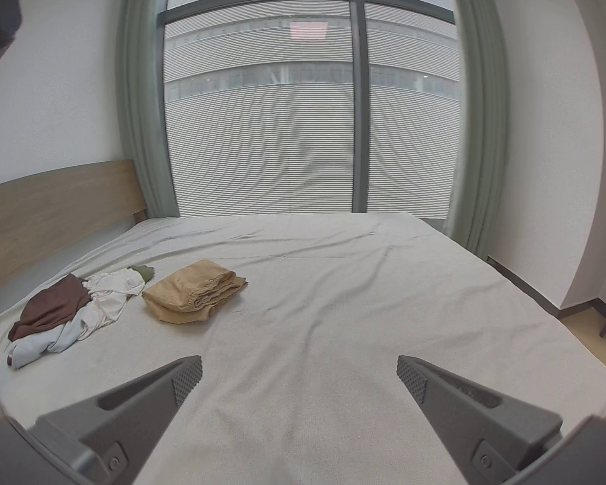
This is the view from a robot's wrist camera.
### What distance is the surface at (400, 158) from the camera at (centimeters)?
The depth is 131.0 cm.

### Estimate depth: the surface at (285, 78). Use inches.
48.2 in.

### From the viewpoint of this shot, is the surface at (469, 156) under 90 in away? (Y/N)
Y

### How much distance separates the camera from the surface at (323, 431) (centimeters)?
It's 24.1 cm away.

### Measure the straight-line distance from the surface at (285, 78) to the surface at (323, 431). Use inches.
I'd say 66.9 in.

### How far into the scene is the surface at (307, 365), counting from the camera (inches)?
Looks like 13.9 in.

